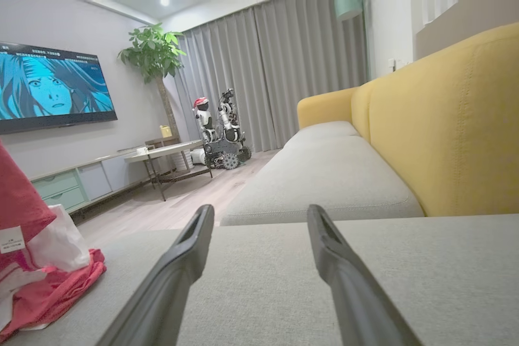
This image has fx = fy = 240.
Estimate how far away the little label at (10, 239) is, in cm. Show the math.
Actual span: about 3.2 cm
Edge pixels: (8, 228), (13, 251)
Span in pixels = sqrt((13 - 8)^2 + (251 - 228)^2) = 24 px
Depth = focal length * actual span / span in pixels = 240 * 3.2 / 24 = 32.0 cm
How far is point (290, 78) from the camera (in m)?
3.45
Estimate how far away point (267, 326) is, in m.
0.26
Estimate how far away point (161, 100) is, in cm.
360.9
